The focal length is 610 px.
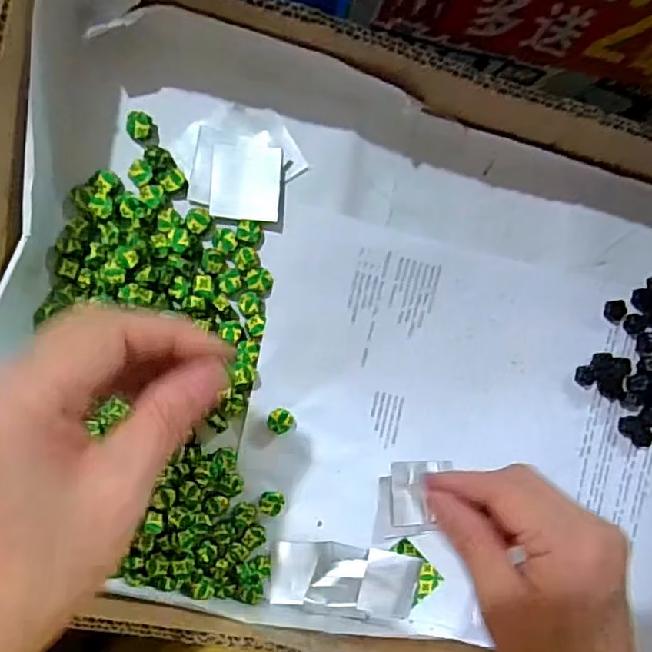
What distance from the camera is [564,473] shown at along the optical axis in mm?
338

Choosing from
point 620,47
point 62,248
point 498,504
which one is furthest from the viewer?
point 620,47

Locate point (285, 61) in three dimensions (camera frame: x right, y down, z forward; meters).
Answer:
(-0.027, -0.166, 0.420)

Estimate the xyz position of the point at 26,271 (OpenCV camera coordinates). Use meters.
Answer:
(-0.136, -0.024, 0.280)

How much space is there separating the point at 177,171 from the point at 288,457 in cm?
15.4

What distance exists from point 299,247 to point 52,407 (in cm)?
17.0

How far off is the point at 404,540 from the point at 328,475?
0.059 meters

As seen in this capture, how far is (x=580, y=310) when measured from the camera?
350 millimetres

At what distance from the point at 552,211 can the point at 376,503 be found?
0.189m

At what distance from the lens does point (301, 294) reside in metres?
0.321

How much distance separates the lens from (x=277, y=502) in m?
0.308

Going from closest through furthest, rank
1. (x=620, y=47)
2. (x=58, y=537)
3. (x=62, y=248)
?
(x=58, y=537), (x=62, y=248), (x=620, y=47)

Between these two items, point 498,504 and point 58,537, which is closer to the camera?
point 58,537

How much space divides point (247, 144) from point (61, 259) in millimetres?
107

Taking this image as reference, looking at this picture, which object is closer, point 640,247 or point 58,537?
point 58,537

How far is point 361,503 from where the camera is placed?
32.7 cm

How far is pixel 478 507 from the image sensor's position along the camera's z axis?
25.8cm

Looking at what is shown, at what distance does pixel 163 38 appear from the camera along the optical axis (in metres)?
0.411

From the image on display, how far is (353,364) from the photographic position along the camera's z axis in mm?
328

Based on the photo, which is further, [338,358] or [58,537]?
[338,358]

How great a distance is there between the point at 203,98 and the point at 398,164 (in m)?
0.104

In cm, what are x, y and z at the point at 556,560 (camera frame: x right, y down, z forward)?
(8.9, 9.0, 22.3)

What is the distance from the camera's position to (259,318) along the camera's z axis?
12.31 inches
